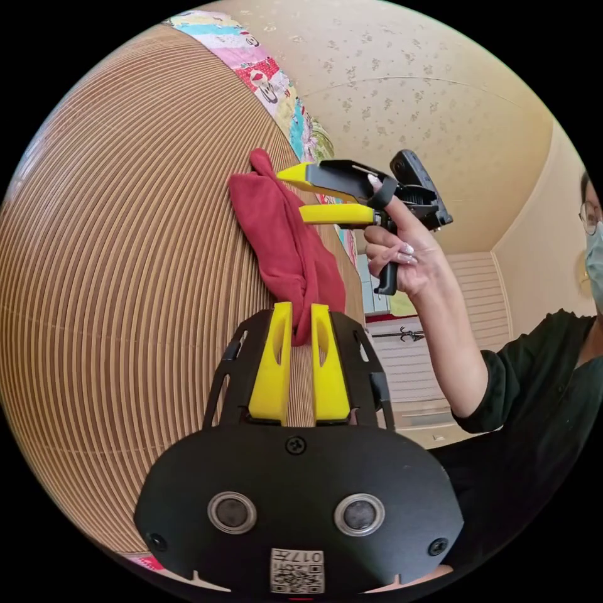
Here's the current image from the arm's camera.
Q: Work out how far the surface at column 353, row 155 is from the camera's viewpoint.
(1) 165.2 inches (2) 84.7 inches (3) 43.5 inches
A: 3
